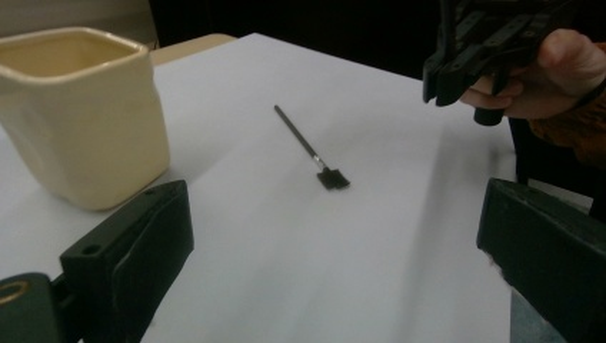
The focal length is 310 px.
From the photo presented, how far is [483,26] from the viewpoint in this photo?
21.9 cm

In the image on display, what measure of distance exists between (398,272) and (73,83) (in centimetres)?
24.4

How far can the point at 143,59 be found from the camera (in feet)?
0.705

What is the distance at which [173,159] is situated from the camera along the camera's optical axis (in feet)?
0.987

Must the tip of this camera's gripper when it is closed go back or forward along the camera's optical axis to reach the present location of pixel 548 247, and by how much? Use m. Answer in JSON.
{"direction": "back", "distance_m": 0.048}

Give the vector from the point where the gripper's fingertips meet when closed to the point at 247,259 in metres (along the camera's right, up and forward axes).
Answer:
(-0.050, -0.056, 0.111)

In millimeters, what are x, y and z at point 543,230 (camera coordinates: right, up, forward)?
(52, -13, 67)

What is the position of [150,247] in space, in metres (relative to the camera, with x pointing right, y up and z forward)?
(-0.035, -0.017, 0.070)

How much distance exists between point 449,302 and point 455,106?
332mm

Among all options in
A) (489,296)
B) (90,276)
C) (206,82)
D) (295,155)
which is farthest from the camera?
(206,82)

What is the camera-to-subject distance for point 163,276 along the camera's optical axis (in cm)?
7.5

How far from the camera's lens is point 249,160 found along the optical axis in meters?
0.311

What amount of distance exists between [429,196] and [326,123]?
0.150 m

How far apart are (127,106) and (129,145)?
2.9 cm

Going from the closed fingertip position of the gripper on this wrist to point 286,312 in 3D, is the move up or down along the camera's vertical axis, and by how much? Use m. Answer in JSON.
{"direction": "down", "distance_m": 0.082}

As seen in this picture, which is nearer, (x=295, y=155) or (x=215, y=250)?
(x=215, y=250)

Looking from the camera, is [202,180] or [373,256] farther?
[202,180]

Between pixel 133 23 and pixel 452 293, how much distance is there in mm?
1859

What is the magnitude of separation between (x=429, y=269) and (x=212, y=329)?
0.159 m

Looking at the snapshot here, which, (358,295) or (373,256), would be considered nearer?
(358,295)

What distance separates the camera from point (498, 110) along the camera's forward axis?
0.866 ft

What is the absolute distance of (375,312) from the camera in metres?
0.203

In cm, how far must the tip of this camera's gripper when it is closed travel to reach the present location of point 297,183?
18.0

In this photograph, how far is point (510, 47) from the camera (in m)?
0.190

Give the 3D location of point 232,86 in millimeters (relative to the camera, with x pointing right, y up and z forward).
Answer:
(-100, 119, 435)

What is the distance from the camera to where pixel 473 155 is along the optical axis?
1.192 feet

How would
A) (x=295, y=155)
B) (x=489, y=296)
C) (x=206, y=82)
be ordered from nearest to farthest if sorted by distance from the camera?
(x=489, y=296), (x=295, y=155), (x=206, y=82)
